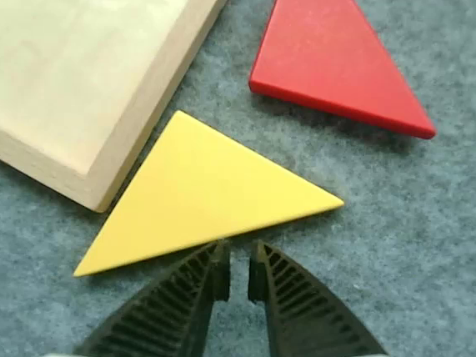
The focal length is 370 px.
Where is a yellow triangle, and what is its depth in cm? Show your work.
Pixel: (207, 196)
Endpoints: (175, 112), (209, 241)
Size in pixels = sqrt((209 - 175)^2 + (241 - 112)^2) = 133 px
Real size: about 4.7 cm
Distance from the camera = focal length * real size / size in pixels = 370 * 4.7 / 133 = 13.1 cm
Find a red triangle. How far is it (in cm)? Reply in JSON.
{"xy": [332, 54], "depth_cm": 13.3}
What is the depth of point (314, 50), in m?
0.134
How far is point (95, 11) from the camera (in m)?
0.147
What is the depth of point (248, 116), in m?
0.141
